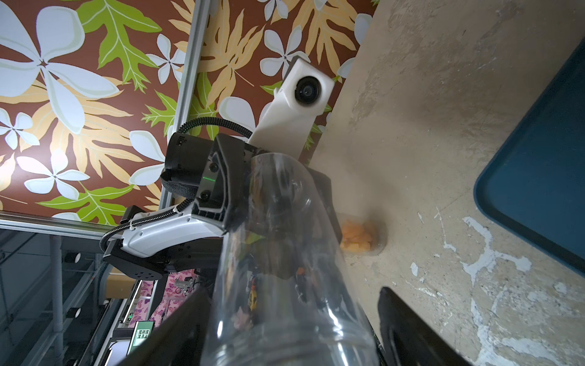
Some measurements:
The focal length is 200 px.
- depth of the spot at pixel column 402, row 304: 0.081 m.
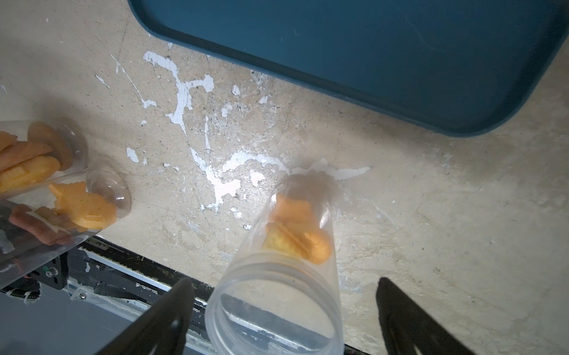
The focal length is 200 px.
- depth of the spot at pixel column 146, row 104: 0.199 m.
